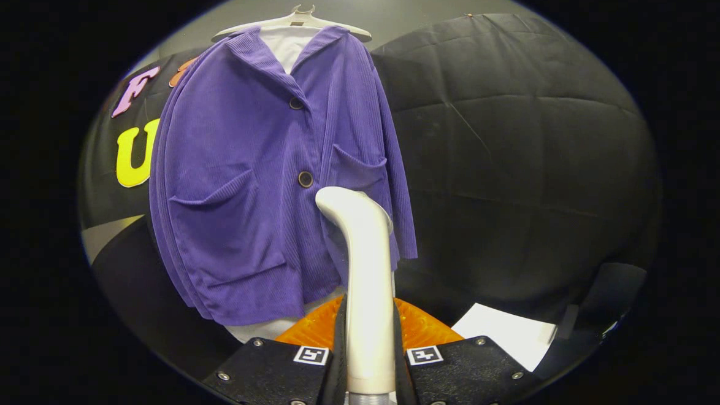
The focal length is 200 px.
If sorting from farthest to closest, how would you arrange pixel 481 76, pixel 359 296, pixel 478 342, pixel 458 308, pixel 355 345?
pixel 458 308
pixel 481 76
pixel 359 296
pixel 355 345
pixel 478 342

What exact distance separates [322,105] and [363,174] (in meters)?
0.128

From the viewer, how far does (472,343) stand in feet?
0.186

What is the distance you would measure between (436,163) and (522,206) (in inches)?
12.90

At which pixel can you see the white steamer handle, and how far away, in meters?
[366,277], 0.117 meters

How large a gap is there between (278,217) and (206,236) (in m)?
0.101

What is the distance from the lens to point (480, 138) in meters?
0.501

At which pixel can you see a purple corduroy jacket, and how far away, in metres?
[265,178], 0.222 metres

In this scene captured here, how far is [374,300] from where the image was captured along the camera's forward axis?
0.104m

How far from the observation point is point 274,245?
0.219 m

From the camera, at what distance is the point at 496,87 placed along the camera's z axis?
40.9 centimetres

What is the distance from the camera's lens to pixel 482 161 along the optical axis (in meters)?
0.509

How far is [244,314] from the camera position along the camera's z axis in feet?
0.628

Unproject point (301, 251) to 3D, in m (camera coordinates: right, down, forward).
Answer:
(-0.071, 0.067, 0.229)

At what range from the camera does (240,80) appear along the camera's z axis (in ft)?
0.631

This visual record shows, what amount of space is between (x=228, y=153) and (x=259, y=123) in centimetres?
5.7

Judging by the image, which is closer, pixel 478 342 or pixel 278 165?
pixel 478 342

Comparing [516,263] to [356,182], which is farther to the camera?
[516,263]

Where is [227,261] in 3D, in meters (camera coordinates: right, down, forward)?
(-0.166, 0.082, 0.201)
